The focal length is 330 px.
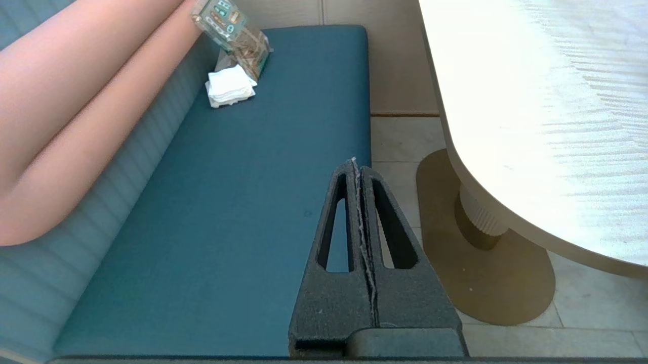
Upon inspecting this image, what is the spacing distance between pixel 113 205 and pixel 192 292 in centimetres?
29.7

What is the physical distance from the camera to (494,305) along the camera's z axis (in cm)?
99.0

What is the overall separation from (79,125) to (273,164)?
0.389m

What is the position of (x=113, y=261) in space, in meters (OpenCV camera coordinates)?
(-0.430, 0.153, 0.664)

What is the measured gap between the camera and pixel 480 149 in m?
0.360

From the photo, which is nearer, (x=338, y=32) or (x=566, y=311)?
(x=566, y=311)

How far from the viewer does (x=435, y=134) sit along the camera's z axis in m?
1.564

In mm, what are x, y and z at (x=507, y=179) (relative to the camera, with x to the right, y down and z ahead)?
(184, -6, 330)

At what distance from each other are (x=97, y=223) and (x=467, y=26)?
809mm

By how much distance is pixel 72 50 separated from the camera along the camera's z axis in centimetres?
55.9

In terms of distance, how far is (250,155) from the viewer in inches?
32.95

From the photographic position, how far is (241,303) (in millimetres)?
580

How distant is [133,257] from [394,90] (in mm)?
1314

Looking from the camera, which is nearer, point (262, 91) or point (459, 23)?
point (459, 23)

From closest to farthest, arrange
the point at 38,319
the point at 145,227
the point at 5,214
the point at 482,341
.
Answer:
the point at 5,214, the point at 38,319, the point at 145,227, the point at 482,341

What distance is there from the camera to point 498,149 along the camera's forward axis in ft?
1.173

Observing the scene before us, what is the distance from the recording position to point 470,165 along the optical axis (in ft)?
1.131

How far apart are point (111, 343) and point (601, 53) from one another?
0.895 metres

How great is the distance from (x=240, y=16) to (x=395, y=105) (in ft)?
2.858

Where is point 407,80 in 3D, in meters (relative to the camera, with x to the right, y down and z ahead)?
(0.386, -0.491, 1.532)

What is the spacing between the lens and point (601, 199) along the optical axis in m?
0.308

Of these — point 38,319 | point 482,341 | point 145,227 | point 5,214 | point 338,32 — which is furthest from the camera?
point 338,32
